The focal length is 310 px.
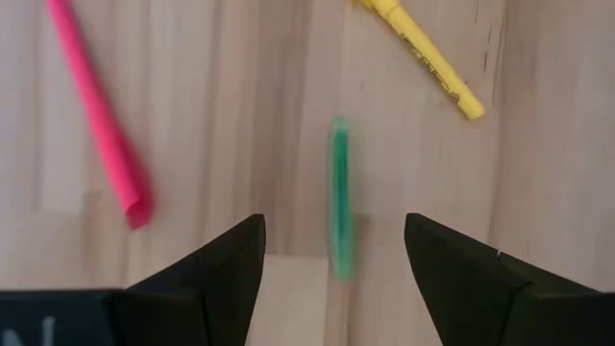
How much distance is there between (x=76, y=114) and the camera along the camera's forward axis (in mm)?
168

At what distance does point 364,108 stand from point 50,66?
0.173m

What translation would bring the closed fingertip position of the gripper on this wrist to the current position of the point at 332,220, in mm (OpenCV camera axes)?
(2, 6, 66)

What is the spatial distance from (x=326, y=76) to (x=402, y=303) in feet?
0.448

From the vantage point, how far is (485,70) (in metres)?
0.176

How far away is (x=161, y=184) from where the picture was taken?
0.563ft

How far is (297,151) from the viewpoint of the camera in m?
0.174

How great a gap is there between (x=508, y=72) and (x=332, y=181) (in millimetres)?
119

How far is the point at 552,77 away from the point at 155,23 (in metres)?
0.226

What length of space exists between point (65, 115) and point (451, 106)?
0.214 m

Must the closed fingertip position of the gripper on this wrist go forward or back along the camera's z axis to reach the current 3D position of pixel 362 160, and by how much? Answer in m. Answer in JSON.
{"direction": "forward", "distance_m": 0.066}

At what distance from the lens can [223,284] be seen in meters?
0.067

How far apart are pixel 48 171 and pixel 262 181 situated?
0.385 feet

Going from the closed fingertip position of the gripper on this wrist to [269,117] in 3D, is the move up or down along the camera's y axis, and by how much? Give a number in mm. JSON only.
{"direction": "up", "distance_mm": 51}

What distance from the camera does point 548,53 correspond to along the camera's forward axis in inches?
6.97

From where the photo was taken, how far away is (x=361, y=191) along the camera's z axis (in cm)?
17.6

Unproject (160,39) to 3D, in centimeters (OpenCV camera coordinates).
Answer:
(-8.1, -7.4, 16.8)

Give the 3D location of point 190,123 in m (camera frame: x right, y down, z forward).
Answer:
(-0.066, -0.029, 0.171)

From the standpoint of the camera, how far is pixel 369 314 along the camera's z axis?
0.587 ft

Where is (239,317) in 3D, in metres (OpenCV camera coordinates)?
(-0.018, 0.036, 0.079)

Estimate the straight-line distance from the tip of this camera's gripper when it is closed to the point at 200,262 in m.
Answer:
0.053

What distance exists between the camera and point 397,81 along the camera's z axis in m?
0.174
